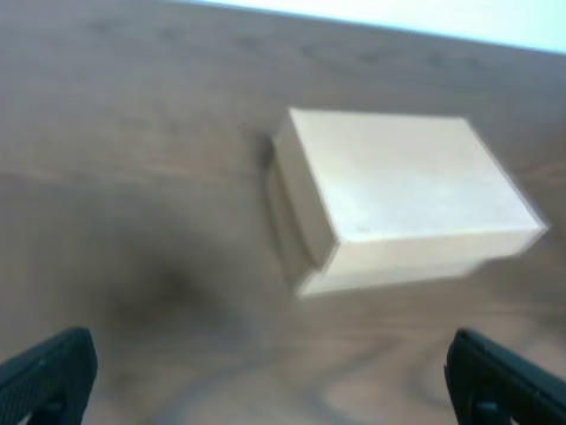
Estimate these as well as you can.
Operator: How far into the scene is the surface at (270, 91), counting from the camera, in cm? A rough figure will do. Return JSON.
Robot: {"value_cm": 50}
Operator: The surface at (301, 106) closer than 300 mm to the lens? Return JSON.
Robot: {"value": false}
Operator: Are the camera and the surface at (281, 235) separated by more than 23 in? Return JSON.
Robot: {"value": false}
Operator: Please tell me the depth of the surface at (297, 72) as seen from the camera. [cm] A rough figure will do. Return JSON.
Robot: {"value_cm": 54}
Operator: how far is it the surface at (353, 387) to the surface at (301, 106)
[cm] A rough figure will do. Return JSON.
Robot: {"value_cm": 34}
